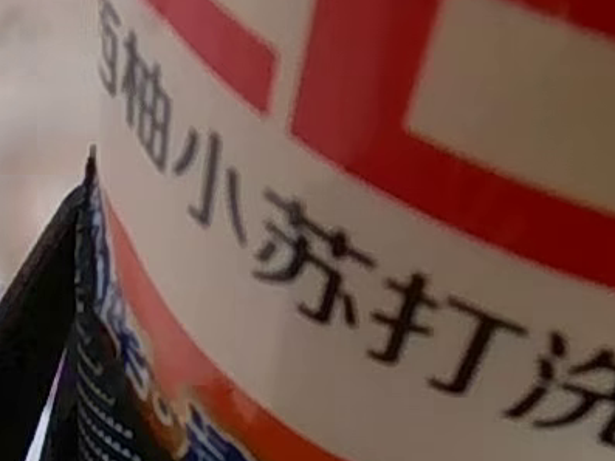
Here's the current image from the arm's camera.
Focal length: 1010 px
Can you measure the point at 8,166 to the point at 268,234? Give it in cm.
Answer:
42.1 centimeters
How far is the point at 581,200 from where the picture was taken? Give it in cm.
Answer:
4.9 centimeters
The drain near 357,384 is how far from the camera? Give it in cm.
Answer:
no drain visible
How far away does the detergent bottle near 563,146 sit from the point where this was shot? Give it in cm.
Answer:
4.8 centimeters
